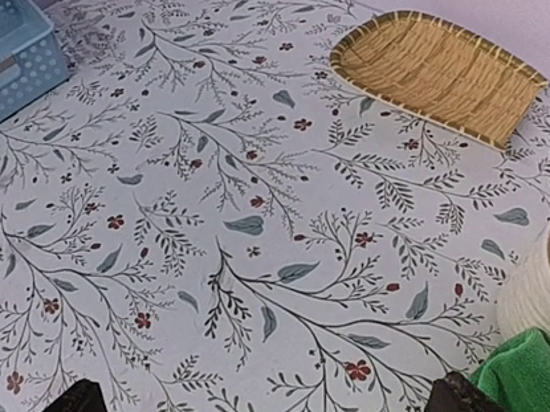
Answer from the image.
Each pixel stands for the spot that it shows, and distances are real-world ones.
Q1. What distance is there between the point at 483,370 and the point at 281,163? Answer in a sentence.
A1. The point at 483,370 and the point at 281,163 are 24.6 centimetres apart.

Q2. What distance is there between the point at 367,145 and the point at 538,126? Answer in a sentence.
A2. The point at 367,145 and the point at 538,126 are 18.2 centimetres apart.

Q3. What distance is there between the point at 68,366 and the point at 483,338? Answer in a sentence.
A3. The point at 68,366 and the point at 483,338 are 30.6 centimetres apart.

Q4. Work out which of the point at 68,366 and the point at 367,145 is closer to the camera. Answer in a sentence.
A4. Comparing how far the point at 68,366 and the point at 367,145 are from the camera, the nearer is the point at 68,366.

Q5. How much farther away does the point at 133,16 sit than the point at 538,126? Answer in a sentence.
A5. The camera's distance to the point at 133,16 is greater than its distance to the point at 538,126 by 23.0 centimetres.

Q6. How far is the point at 281,163 from me, looking through this camera? Answer in a sentence.
A6. In this image, the depth of the point at 281,163 is roughly 40.8 centimetres.

Q7. What depth would a depth sensor at the camera report for the point at 483,338? Answer in a sentence.
A7. The camera depth at the point at 483,338 is 28.8 centimetres.

Q8. Range to the point at 483,370? Answer in a sentence.
A8. Relative to the camera, the point at 483,370 sits at a depth of 25.1 centimetres.

